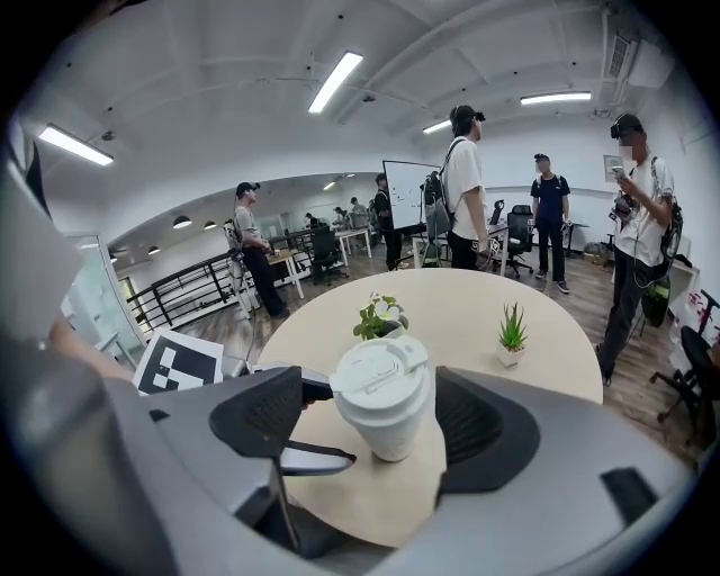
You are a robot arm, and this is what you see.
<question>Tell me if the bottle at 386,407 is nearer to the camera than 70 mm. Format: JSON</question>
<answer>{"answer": false}</answer>
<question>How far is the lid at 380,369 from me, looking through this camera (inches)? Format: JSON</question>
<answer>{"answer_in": 5.1}</answer>
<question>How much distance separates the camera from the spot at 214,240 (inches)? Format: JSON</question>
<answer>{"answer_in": 113.1}</answer>
